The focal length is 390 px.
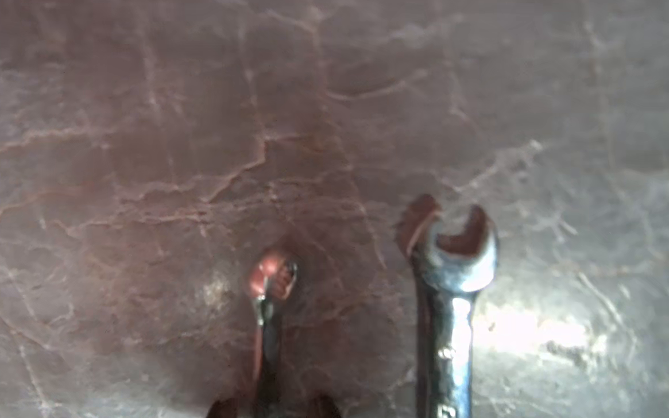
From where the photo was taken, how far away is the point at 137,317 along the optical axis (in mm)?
94

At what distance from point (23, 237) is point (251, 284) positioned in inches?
2.40

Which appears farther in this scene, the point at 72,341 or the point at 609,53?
the point at 72,341

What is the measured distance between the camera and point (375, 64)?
7.5 centimetres

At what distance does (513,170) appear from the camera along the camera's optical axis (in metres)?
0.081

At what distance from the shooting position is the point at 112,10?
7.3 cm

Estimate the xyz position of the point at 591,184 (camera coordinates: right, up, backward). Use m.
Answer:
(0.047, 0.004, -0.081)

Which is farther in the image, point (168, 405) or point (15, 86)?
point (168, 405)

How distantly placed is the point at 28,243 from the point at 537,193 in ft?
0.387

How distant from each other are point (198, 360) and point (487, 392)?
6.9 cm

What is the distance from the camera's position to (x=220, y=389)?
9.9 cm

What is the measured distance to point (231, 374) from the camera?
0.318ft

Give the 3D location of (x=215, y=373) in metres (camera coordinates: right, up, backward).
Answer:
(-0.031, -0.040, -0.097)

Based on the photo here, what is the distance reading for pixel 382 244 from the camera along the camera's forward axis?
0.086m

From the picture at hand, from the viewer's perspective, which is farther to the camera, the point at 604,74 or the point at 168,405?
the point at 168,405

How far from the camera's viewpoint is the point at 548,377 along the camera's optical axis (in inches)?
3.66

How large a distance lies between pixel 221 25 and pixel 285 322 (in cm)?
6.3

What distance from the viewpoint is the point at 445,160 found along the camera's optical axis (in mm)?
80

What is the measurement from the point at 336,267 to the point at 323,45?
0.143ft

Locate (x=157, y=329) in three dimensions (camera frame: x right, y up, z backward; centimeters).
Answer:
(-4.6, -2.9, -9.4)
